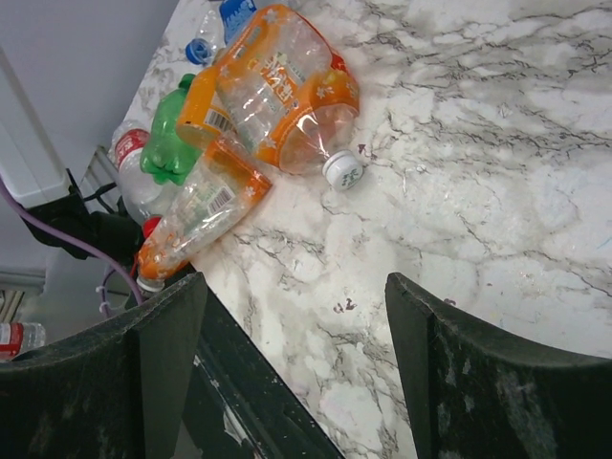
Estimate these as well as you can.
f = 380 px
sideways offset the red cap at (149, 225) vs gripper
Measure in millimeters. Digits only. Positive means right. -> -184
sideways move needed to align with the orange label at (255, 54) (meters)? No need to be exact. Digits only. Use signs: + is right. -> -0.05
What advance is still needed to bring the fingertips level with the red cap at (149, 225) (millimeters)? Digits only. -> 215
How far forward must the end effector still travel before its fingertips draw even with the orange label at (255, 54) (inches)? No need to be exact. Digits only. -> 11
